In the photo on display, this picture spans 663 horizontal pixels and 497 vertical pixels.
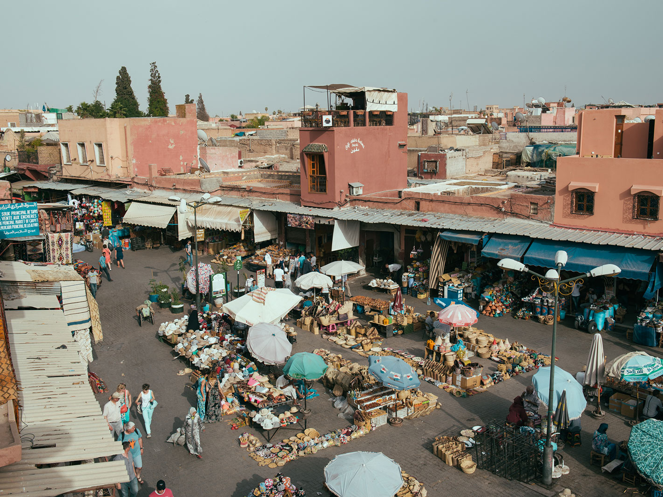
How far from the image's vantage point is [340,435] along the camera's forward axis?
42.7 ft

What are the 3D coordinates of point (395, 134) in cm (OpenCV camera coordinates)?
(314, -556, 2858)

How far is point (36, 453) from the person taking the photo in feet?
27.5

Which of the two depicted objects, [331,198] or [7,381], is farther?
[331,198]

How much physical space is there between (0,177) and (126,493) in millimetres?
35556

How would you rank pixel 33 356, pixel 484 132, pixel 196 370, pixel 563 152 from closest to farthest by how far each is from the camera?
pixel 33 356, pixel 196 370, pixel 563 152, pixel 484 132

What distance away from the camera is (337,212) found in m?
25.8

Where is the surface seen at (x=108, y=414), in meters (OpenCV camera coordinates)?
(-4.60, 3.43, 12.22)

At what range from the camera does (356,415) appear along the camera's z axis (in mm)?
13681

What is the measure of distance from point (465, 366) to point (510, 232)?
6.45 m

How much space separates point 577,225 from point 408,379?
10042mm

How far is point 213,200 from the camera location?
21.3m

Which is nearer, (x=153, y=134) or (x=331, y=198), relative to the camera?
(x=331, y=198)

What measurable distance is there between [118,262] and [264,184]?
29.8 feet

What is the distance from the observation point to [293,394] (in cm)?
1431

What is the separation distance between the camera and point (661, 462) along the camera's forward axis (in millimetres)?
10135

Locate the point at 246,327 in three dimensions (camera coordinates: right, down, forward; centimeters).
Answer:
(-264, 247, 1843)

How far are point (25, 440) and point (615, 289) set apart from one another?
1822 cm

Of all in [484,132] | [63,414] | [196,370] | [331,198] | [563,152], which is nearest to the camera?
[63,414]

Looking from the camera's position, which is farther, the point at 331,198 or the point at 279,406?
the point at 331,198

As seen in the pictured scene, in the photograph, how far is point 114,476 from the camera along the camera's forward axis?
806 cm

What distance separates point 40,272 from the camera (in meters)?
18.1

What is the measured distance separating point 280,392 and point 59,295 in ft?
24.3
